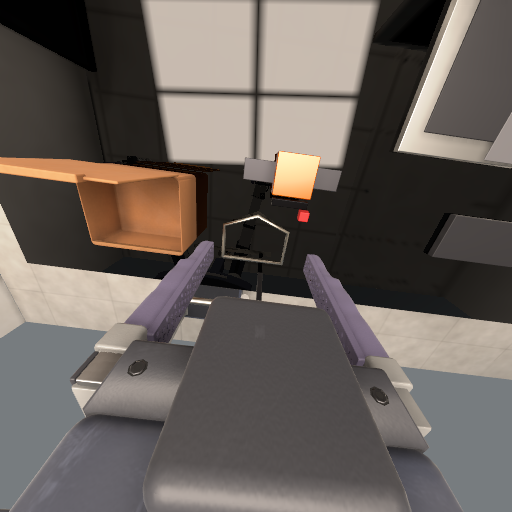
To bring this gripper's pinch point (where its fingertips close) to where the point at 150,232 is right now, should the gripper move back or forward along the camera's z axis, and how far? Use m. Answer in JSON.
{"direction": "forward", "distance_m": 0.387}

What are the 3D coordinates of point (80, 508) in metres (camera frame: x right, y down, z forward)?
(-0.028, 0.041, 0.031)

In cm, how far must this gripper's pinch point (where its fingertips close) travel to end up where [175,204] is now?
43.7

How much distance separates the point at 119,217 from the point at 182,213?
24.4 centimetres

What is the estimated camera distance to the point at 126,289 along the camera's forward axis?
63.71 inches

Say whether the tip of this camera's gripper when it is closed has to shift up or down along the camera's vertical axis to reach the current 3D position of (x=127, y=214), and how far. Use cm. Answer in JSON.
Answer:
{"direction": "up", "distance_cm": 11.7}

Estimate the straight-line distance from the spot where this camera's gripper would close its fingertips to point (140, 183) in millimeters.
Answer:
487

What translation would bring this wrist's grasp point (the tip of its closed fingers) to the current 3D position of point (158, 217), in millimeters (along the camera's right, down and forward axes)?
(-277, -109, 367)

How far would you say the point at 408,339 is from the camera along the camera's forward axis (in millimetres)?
1744

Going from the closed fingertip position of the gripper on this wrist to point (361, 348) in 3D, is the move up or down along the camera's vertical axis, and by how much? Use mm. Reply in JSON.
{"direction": "down", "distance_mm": 39}

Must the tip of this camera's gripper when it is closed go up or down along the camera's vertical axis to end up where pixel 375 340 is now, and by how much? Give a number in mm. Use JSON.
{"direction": "down", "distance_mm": 37}

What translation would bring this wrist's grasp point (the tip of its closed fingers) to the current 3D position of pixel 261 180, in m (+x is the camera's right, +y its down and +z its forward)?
(0.011, -0.191, 0.313)

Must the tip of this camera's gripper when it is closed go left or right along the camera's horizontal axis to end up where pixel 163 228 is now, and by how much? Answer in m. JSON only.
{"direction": "left", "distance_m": 0.270}

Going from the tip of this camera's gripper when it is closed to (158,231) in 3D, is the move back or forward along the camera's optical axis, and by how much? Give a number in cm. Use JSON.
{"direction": "forward", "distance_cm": 38.5}

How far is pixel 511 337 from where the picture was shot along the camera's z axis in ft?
5.534

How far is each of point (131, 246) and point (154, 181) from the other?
0.583 feet

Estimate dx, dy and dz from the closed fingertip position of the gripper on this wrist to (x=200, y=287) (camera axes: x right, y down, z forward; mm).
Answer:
(-371, 208, 1094)

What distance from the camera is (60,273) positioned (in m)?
1.572

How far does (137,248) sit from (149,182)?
0.177 metres

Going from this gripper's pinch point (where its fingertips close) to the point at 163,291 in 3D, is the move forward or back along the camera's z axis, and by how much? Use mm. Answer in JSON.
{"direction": "back", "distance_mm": 72}
